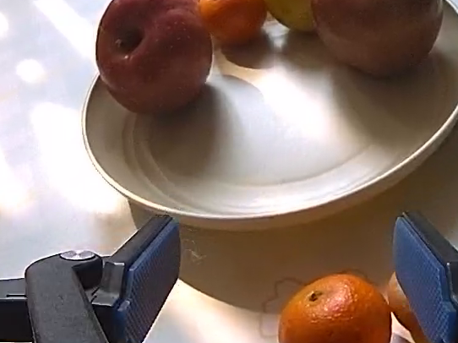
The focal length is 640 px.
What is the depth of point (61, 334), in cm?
7.3
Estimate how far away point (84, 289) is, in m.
0.094
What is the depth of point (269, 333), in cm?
22.1
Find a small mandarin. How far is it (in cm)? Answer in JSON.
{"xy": [233, 12], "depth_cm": 35.0}
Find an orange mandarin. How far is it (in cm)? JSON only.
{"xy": [333, 326], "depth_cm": 18.7}
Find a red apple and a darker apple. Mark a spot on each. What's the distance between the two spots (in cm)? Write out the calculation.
Red apple: at (155, 45), depth: about 29.6 cm
Darker apple: at (374, 8), depth: about 28.4 cm
Difference in the image plane: about 10.3 cm
Depth difference = 29.6 - 28.4 = 1.2 cm
Straight-line distance = sqrt(difference in the image plane^2 + depth difference^2) = sqrt(10.3^2 + 1.2^2) = 10.4 cm
